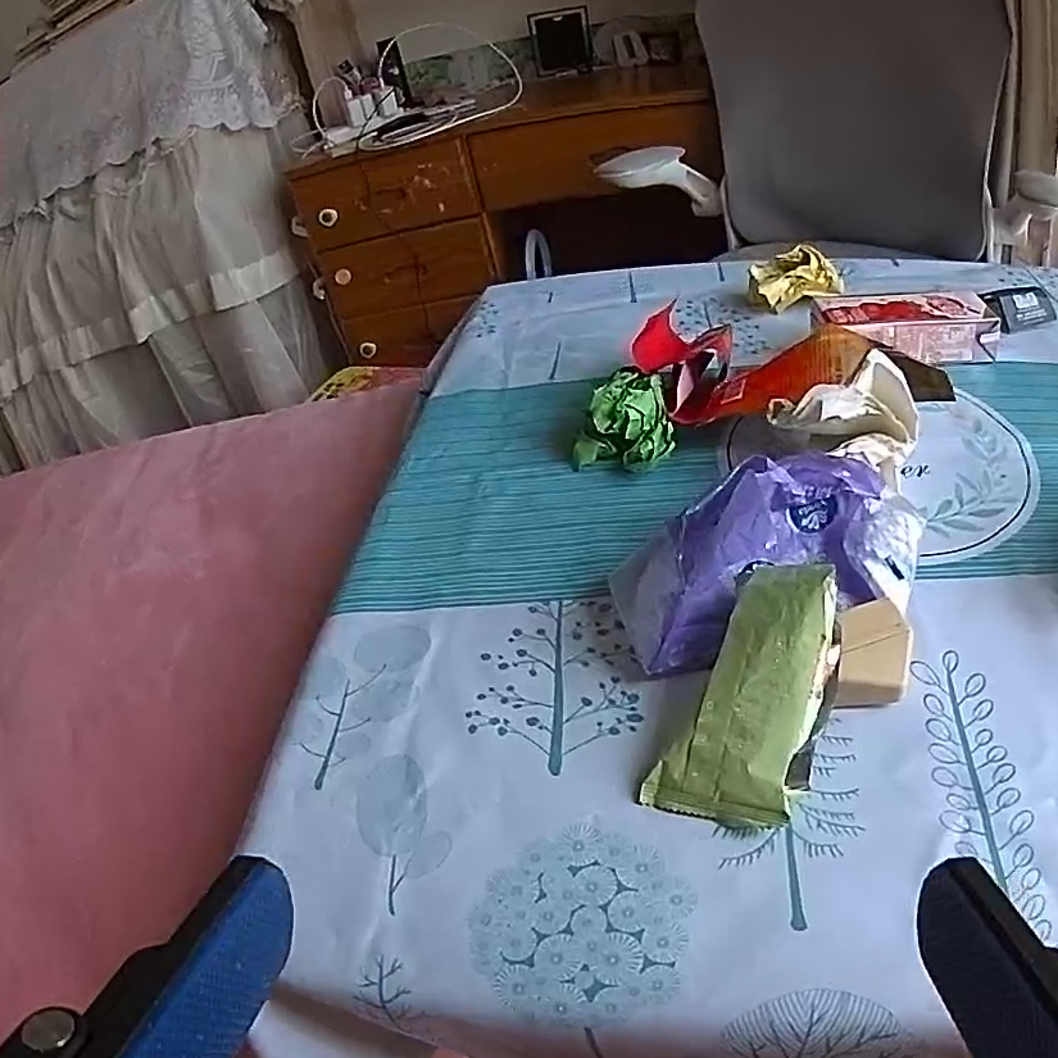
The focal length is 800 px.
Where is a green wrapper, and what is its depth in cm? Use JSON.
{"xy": [748, 698], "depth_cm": 33.0}
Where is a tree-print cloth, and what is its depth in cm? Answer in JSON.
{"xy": [1049, 845], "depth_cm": 28.6}
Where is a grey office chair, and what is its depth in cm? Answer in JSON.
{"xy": [857, 114], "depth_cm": 96.7}
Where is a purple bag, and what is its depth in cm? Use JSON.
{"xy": [767, 550], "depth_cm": 35.3}
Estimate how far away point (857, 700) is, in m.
0.347
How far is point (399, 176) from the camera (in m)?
1.203
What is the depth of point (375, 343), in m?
1.472
